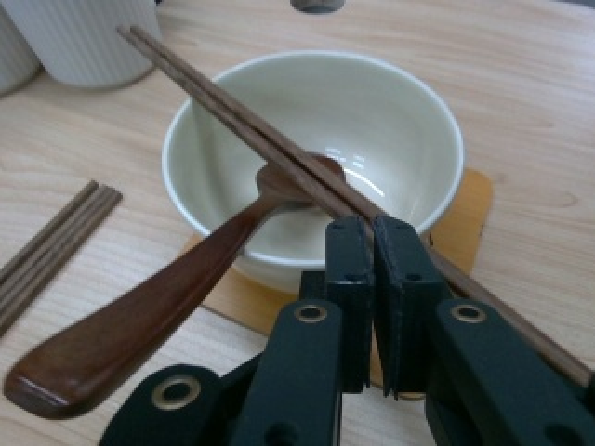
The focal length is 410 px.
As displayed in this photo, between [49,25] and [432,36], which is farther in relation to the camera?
[432,36]

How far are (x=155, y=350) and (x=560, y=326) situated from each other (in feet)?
0.596

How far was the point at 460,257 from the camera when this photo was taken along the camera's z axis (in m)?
0.202

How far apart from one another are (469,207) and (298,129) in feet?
0.344

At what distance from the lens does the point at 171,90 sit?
0.299 m

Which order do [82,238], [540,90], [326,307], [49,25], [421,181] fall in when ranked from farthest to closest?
1. [540,90]
2. [49,25]
3. [82,238]
4. [421,181]
5. [326,307]

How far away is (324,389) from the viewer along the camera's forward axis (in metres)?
0.054

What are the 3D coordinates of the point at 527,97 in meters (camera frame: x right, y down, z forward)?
(0.165, -0.090, 0.276)

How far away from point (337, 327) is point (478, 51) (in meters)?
0.320

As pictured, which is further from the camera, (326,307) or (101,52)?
(101,52)

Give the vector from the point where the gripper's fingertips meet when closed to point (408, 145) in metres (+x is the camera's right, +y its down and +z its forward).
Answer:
(0.036, -0.045, 0.084)

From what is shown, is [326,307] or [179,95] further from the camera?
[179,95]

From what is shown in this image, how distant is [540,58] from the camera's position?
301 mm

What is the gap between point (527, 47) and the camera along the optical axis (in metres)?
0.309

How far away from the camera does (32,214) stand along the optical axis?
9.44 inches

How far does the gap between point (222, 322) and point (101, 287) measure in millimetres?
66

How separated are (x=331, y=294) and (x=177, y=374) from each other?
30 mm

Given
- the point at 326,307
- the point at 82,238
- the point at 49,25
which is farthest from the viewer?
the point at 49,25

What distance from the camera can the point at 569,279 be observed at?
19.4cm

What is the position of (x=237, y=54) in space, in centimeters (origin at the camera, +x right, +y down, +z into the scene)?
(-4.6, -13.2, 32.1)

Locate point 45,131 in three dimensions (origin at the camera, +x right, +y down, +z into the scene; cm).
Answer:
(-16.6, -6.1, 28.0)

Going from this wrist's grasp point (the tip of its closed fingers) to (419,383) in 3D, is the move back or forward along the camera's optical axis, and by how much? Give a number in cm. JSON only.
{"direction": "back", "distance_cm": 3.4}

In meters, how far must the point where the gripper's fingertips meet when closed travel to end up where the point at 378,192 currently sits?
0.108

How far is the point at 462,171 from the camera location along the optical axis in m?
0.149

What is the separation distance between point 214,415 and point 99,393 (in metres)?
0.031

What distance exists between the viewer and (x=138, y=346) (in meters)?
0.086

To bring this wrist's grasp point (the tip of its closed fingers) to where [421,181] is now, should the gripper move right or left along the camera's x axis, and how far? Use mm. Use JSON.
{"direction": "right", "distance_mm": 40}
